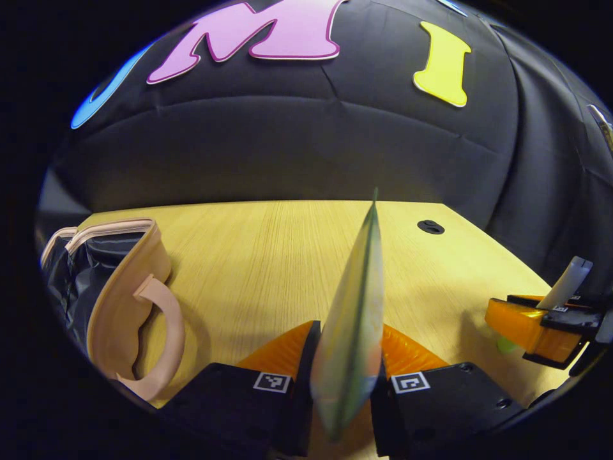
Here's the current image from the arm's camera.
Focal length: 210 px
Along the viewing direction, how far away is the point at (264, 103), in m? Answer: About 0.288 metres.
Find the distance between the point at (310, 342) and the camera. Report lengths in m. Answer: About 0.096 metres.
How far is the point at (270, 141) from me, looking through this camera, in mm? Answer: About 341 millimetres.
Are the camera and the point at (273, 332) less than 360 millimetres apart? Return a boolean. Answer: True
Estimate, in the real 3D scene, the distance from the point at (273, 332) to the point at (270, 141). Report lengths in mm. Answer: About 339 millimetres.
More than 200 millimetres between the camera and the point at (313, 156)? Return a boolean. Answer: True
